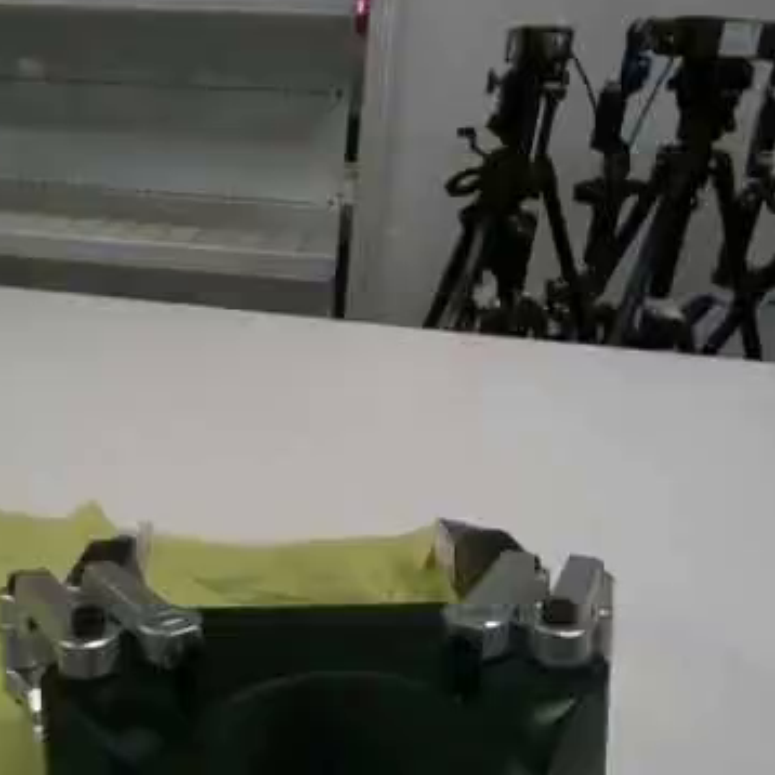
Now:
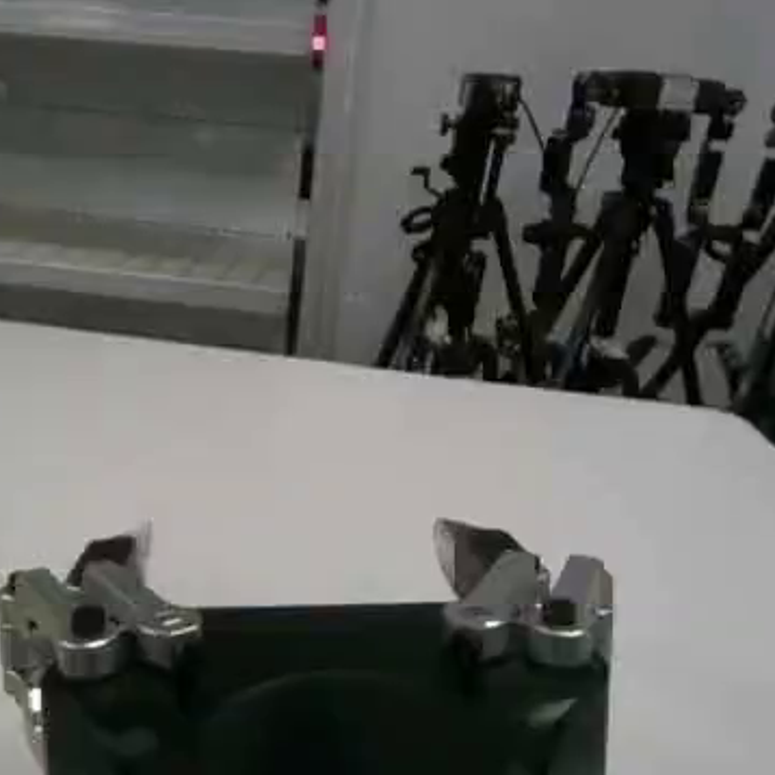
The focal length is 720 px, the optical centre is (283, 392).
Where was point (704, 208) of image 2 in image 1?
[767, 160]
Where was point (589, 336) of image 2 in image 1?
[643, 297]
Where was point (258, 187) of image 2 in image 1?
[302, 155]
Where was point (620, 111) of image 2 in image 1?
[676, 60]
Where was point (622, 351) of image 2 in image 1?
[677, 312]
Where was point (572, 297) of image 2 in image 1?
[625, 257]
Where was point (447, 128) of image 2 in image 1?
[493, 86]
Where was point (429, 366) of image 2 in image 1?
[478, 328]
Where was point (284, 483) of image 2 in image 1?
[347, 446]
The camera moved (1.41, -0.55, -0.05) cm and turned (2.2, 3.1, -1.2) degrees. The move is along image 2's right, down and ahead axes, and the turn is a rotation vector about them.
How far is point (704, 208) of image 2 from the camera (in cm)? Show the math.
Same point in image 1: (767, 160)
Lens distortion: small
With the camera's turn undone = (767, 160) rotated by (-2.2, -3.1, 1.2) degrees = (712, 207)
Shift in x = 712 − 704 = 8 px, too small to triangulate
Estimated depth ≈ 119.0 cm
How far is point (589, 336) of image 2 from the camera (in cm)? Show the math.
Same point in image 1: (643, 297)
Lens distortion: small
With the camera's turn undone = (643, 297) rotated by (-2.2, -3.1, 1.2) degrees = (596, 334)
Shift in x = 596 − 589 = 7 px, too small to triangulate
Estimated depth ≈ 117.4 cm
